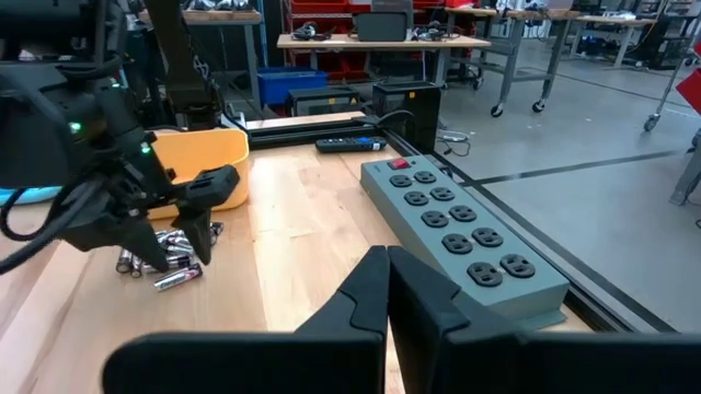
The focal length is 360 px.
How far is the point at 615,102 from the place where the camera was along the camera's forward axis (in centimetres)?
379.9

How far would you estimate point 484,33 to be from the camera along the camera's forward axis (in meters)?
3.437

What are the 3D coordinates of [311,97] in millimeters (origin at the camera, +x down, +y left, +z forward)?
(-647, 261, 2271)

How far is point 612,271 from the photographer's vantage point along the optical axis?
1.562m

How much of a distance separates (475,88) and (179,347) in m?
4.598

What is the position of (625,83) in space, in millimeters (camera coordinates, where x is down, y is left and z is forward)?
(-1473, -3500, 4482)

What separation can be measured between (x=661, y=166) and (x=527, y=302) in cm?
294.5

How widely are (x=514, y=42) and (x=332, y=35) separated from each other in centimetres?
158.1

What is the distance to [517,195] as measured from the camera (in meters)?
2.135

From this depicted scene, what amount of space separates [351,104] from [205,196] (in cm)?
210.1

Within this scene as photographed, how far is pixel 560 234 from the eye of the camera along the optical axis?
1.800 metres

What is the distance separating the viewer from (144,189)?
314mm

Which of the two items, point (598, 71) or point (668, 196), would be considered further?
point (598, 71)

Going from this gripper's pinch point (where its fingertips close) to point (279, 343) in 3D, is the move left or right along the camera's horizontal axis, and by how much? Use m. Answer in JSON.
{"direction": "left", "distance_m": 0.018}

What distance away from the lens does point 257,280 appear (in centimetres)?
39.3

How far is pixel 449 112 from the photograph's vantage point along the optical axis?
349.8 cm

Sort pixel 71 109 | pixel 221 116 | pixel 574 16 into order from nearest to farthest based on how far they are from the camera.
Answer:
pixel 71 109 → pixel 221 116 → pixel 574 16

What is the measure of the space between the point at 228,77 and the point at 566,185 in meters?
2.903

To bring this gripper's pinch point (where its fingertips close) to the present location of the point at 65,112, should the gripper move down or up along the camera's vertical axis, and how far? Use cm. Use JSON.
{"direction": "up", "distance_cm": 7.6}

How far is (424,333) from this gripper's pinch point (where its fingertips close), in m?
0.043

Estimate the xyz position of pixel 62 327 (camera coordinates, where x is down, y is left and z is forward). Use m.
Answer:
(0.124, 0.279, 0.337)

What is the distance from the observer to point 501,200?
2085 millimetres

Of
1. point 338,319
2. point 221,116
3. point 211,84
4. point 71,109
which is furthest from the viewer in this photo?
point 221,116

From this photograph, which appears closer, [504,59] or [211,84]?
[211,84]

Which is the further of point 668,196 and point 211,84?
point 668,196

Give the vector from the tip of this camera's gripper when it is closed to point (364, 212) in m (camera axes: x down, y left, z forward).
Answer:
(0.002, -0.007, 0.401)

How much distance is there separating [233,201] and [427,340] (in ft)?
1.588
